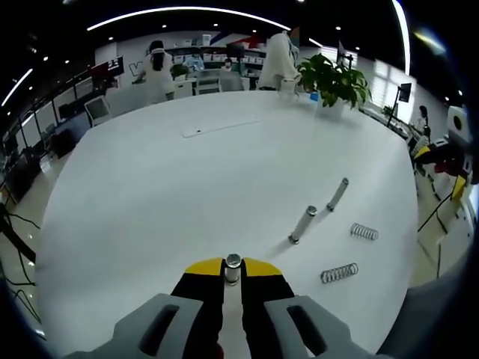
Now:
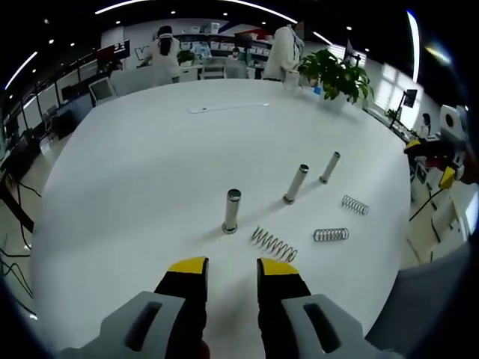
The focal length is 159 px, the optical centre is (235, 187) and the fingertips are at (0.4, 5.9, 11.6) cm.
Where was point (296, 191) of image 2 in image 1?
[302, 231]
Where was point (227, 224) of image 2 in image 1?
[229, 278]
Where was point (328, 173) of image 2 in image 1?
[336, 201]
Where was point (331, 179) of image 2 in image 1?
[338, 205]
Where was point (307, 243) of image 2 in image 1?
[315, 286]
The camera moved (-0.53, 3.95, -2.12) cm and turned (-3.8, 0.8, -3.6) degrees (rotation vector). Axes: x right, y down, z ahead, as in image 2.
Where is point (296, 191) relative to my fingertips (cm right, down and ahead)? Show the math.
In image 1: (302, 231)
Lens distortion: too large to triangulate
Estimated depth: about 19.0 cm
Right of the camera: about 7.6 cm
Down from the camera: about 0.5 cm
Offset = (right, down, depth) - fingertips = (7.6, 0.5, 19.0) - (0.4, 5.9, 11.6) = (7.2, -5.4, 7.4) cm
Between the fingers? no
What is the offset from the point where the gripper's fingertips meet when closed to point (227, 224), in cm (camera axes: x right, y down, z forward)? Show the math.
In image 1: (229, 278)
Lens distortion: too large to triangulate
Estimated depth: about 16.1 cm
Right of the camera: about -0.8 cm
Down from the camera: about 3.9 cm
Offset = (right, down, depth) - fingertips = (-0.8, 3.9, 16.1) - (0.4, 5.9, 11.6) = (-1.2, -2.0, 4.5) cm
Between the fingers? no
